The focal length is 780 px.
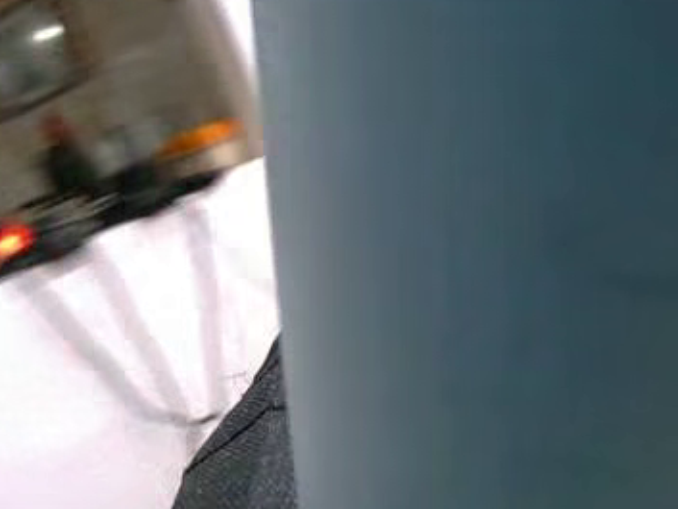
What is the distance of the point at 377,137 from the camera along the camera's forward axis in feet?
0.16

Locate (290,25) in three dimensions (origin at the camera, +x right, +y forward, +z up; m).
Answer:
(-0.003, 0.051, 0.015)

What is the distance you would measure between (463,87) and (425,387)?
0.02 meters

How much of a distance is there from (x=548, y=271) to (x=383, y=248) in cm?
1.1

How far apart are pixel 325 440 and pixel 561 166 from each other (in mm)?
31

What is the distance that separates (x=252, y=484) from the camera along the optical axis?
74 mm

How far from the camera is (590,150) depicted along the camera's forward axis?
44mm

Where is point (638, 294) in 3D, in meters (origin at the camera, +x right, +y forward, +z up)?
(0.018, 0.046, -0.003)

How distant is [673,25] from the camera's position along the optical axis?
0.04m

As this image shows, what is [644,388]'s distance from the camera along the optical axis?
0.05m

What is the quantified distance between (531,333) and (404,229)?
1.1 cm

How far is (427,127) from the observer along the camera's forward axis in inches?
1.84

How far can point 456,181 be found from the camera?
0.155 ft

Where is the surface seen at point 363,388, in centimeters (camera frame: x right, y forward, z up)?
(0.2, 5.8, -1.0)

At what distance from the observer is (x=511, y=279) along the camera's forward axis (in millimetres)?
48

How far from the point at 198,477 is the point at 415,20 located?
0.06 metres

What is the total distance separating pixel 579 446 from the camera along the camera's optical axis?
51 millimetres
